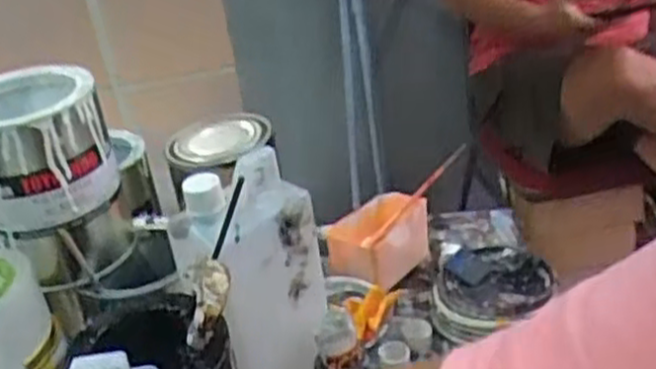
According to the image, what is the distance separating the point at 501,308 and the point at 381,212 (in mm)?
185

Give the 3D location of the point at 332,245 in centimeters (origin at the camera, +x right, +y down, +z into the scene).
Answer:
(0.4, 6.1, 78.6)

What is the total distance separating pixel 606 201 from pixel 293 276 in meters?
1.520

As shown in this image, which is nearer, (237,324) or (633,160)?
(237,324)

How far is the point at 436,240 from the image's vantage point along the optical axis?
0.872m

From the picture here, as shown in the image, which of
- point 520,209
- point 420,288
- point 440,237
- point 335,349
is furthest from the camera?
point 520,209

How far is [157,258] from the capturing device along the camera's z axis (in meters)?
0.677

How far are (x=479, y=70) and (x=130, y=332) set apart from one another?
1343 mm

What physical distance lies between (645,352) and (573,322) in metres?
0.030

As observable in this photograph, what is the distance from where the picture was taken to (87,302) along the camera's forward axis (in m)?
0.584

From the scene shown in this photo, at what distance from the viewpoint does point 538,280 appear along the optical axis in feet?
2.375

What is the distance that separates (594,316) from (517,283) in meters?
0.429

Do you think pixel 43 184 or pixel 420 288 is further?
pixel 420 288

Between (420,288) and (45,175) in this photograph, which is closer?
(45,175)

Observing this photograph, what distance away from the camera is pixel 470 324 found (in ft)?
2.276

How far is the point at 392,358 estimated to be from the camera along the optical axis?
0.698 m

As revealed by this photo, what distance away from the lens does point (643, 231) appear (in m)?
2.061

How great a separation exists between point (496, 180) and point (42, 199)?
1.702m

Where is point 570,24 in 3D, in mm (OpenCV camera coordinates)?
(466, -309, 1542)

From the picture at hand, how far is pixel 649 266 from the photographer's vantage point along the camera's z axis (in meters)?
0.302

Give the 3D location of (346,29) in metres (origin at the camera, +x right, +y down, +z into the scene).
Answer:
(0.029, -0.250, 1.273)

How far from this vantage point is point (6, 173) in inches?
20.93

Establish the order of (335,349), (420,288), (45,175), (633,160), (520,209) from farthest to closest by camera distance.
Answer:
(520,209)
(633,160)
(420,288)
(335,349)
(45,175)
